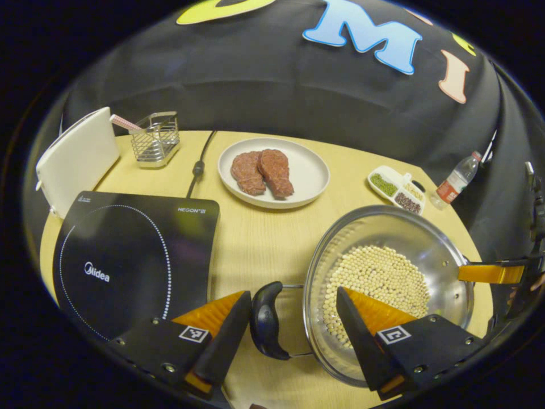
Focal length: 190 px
Operator: Distance of the surface at 198,126 relative to the surface at 370,236? Report lengths in cm.
Robot: about 57.0 centimetres
Operator: If I'm looking through this camera, how far away is the surface at 420,175? Report lengths in cm.
Robot: about 51.4 centimetres
Operator: What's the distance from my viewpoint to the surface at 370,236? Report lengths in cm.
Robot: about 22.9 centimetres
Operator: Checking: how far is the surface at 214,317 from my camera right now? Report lengths in cm.
Robot: about 9.5 centimetres
